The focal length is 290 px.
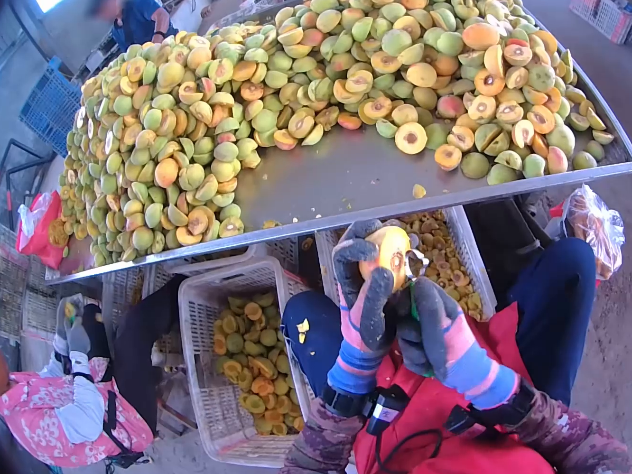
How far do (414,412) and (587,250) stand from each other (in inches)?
14.81

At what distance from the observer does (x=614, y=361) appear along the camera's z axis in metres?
0.516

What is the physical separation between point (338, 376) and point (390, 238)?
16.5 centimetres

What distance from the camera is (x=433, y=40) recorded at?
0.464 metres

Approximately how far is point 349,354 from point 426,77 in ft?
1.715

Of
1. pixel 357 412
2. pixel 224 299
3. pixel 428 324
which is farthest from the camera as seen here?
pixel 224 299

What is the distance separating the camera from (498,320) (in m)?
0.464

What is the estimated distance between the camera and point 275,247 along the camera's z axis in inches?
34.36

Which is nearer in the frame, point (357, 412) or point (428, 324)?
point (428, 324)

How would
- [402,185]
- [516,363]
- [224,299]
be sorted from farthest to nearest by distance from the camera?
[224,299]
[402,185]
[516,363]

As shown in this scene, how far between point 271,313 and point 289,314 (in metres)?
0.349

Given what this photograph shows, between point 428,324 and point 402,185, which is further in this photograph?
point 402,185

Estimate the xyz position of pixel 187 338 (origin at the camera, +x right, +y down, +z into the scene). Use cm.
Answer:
(-39.3, 29.0, 76.6)

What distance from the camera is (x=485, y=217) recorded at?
70.7 cm

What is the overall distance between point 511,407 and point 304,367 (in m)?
0.402

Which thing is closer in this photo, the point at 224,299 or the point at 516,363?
the point at 516,363

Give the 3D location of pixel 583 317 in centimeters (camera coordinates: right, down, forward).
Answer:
(39.5, 13.5, 29.2)

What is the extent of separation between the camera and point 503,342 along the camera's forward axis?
0.409m

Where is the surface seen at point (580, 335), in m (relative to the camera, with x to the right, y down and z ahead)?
(0.396, 0.166, 0.293)

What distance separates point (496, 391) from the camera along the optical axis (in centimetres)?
21.3

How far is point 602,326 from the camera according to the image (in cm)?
58.5

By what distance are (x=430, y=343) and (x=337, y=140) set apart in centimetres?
51.7

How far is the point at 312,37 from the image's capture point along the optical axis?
0.571m
